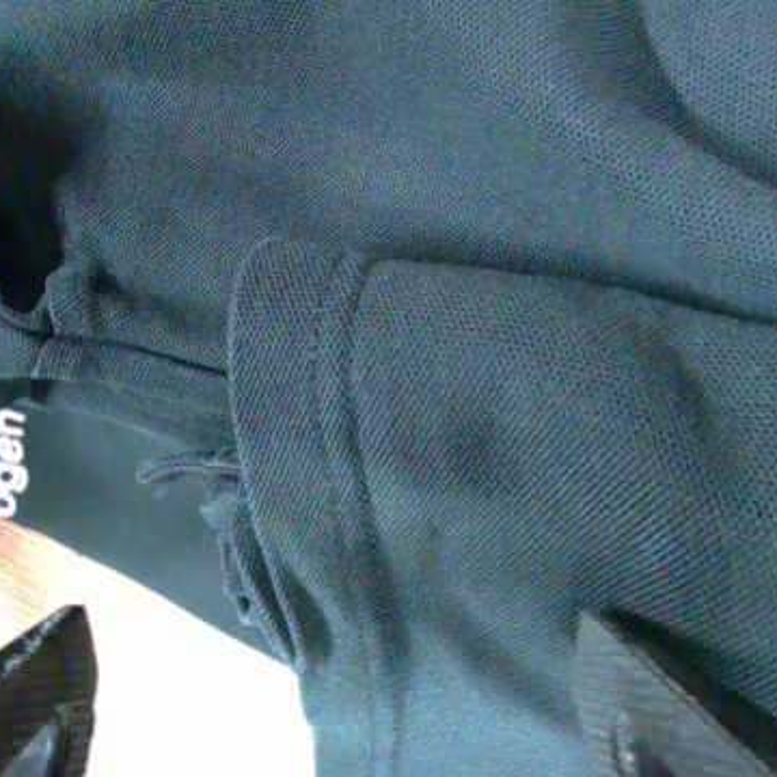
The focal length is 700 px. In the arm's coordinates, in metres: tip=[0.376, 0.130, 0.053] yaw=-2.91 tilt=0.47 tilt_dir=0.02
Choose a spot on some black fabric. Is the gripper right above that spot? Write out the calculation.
Black fabric: at (577, 268)
Going straight down, the gripper lands at: (403, 573)
Offset right in the picture ~ 0.018 m
Offset up in the picture ~ 0.046 m
Picture right, in the arm's axes = (cos(yaw), sin(yaw)) = (cos(-2.91), sin(-2.91)) = (-0.973, -0.230)
Picture up, in the arm's axes = (-sin(yaw), cos(yaw)) = (0.230, -0.973)
Move = offset right * picture right + offset up * picture up = 0.018 * (-0.973, -0.230) + 0.046 * (0.230, -0.973) = (-0.007, -0.049) m
New position = tip + move = (0.376, 0.130) + (-0.007, -0.049) = (0.369, 0.081) m
Distance to move = sqrt((-0.007)**2 + (-0.049)**2) = 0.049 m
Lined up (within 0.02 m)? 0.049 >= 0.02, so no
